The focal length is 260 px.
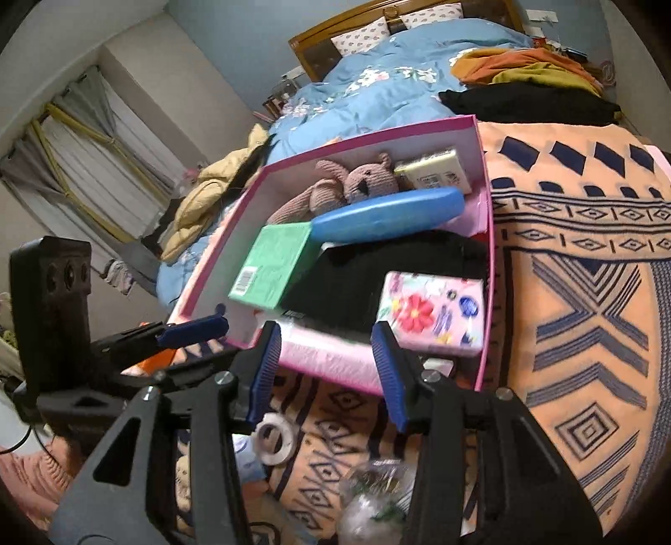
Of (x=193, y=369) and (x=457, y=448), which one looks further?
(x=193, y=369)

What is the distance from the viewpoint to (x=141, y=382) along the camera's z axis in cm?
9.2

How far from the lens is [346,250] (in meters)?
0.252

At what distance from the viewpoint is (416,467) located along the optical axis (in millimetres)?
154

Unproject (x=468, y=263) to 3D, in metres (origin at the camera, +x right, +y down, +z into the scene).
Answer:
(0.104, -0.006, 0.184)

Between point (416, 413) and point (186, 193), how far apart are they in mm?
2641

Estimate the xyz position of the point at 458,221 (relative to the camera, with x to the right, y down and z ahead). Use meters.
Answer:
(0.107, -0.043, 0.204)

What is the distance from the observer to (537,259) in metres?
0.188

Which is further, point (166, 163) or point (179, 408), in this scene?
point (166, 163)

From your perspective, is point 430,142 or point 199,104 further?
point 199,104

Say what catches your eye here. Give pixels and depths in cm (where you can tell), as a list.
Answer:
- pink box [336, 365]: 17.4 cm
- floral tissue pack [432, 310]: 15.9 cm
- blanket [567, 294]
- white tape roll [275, 437]: 23.1 cm
- crumpled clear plastic bag [373, 496]

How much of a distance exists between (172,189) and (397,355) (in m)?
2.696

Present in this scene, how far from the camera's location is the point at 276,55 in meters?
1.651

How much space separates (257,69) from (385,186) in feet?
8.258

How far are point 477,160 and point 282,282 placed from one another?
22.9 cm

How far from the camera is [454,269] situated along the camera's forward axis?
0.187 m

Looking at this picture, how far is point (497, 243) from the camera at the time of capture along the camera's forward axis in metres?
0.220

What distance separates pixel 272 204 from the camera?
0.351 meters
